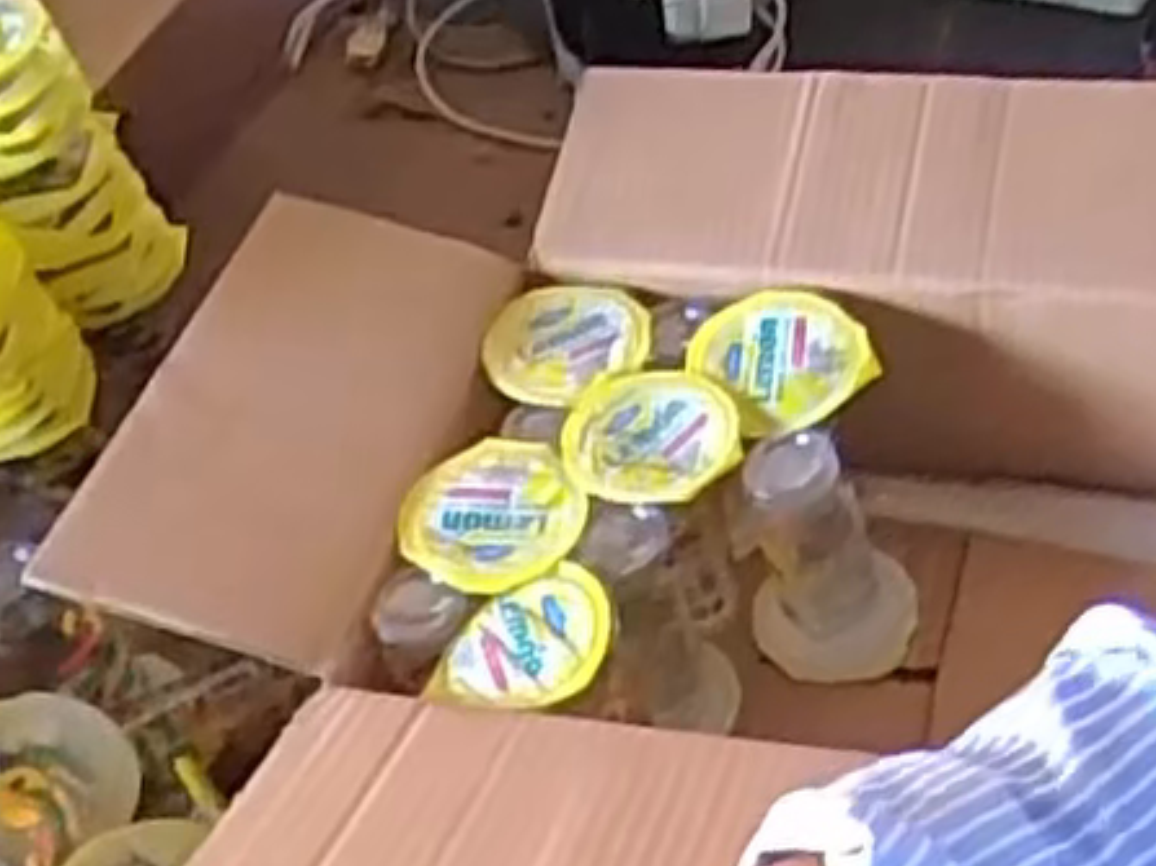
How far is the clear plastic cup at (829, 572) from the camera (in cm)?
73.8
